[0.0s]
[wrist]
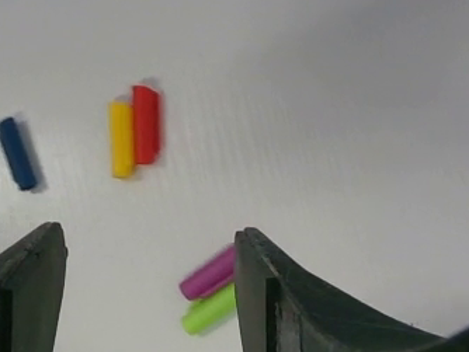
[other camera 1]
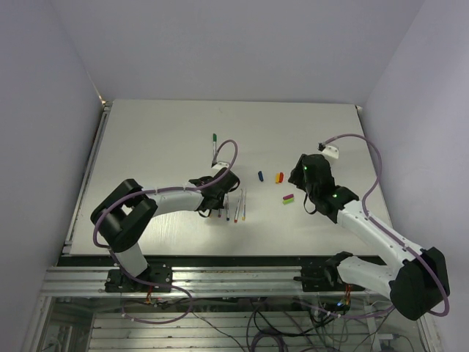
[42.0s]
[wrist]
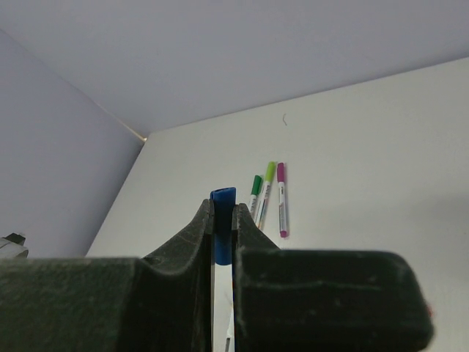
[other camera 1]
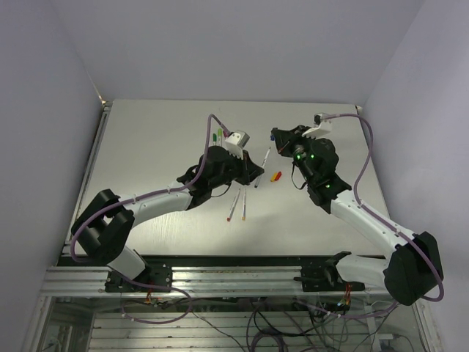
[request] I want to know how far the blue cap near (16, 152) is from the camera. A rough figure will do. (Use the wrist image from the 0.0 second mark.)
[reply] 30 centimeters
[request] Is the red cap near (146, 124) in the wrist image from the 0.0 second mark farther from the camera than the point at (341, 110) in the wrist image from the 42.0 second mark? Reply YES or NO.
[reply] NO
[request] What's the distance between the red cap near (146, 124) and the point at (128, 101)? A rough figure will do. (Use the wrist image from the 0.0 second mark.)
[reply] 2 centimeters
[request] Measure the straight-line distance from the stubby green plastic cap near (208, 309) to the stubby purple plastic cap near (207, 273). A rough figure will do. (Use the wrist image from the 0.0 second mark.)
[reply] 2 centimeters
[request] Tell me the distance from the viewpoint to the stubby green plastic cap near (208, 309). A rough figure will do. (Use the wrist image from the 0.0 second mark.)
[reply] 27 centimeters
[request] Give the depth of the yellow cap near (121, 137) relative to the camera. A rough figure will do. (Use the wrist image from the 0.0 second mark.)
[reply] 29 centimeters
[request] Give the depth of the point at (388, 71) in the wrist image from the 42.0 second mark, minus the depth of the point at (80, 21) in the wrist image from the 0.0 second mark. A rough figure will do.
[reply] 20 centimeters
